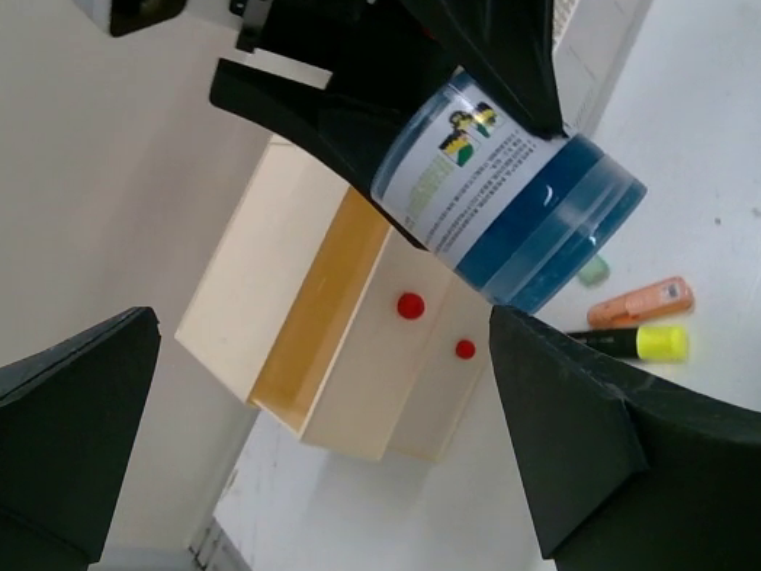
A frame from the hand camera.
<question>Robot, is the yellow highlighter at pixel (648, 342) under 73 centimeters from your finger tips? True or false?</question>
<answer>true</answer>
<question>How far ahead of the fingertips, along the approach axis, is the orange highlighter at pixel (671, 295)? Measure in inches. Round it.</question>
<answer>7 inches or so.</answer>
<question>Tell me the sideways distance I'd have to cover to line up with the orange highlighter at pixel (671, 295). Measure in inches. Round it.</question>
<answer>Roughly 11 inches to the right.</answer>
